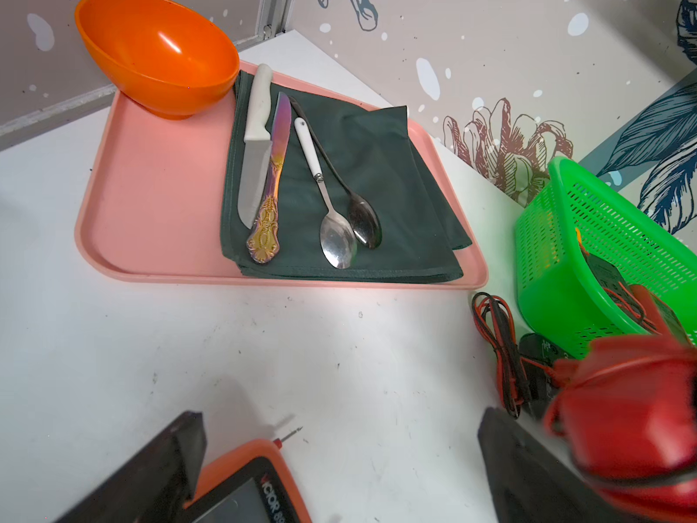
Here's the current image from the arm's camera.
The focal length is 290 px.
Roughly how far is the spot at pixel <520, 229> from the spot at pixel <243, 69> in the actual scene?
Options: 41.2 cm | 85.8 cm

41.2 cm

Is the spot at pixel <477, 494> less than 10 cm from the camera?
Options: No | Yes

No

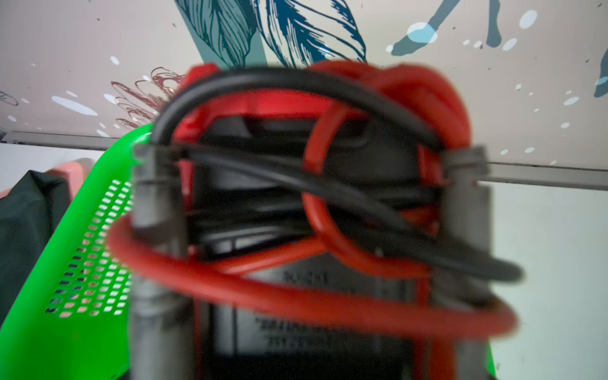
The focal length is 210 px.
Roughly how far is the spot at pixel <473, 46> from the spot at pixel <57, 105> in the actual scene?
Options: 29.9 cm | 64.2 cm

64.2 cm

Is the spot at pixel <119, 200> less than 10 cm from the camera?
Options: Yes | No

No

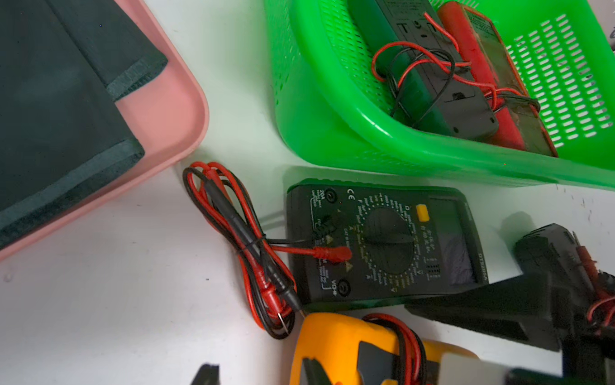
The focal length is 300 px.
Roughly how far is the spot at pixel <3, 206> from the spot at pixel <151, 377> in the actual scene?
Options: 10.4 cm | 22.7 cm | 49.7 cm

10.4 cm

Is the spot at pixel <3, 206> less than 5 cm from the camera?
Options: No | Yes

No

